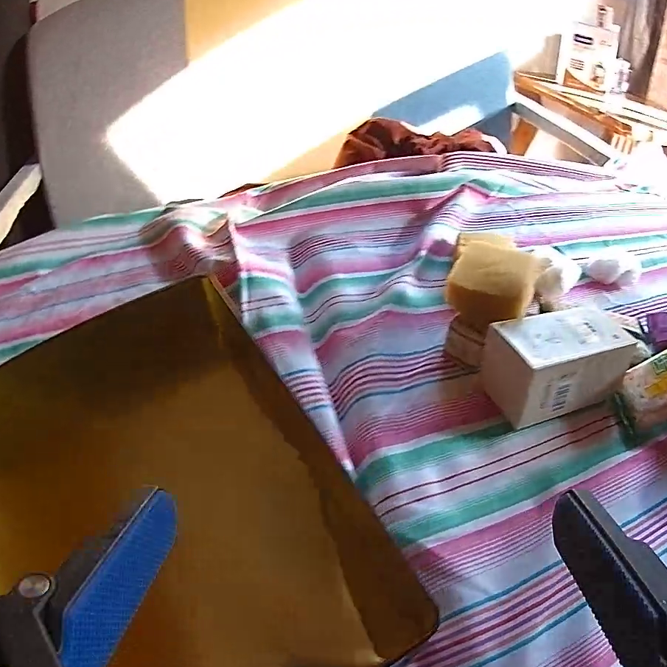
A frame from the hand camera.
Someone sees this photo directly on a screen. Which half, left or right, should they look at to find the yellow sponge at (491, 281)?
right
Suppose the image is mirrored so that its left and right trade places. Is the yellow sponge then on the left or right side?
left
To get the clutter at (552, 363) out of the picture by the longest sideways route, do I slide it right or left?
left
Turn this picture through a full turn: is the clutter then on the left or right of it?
right
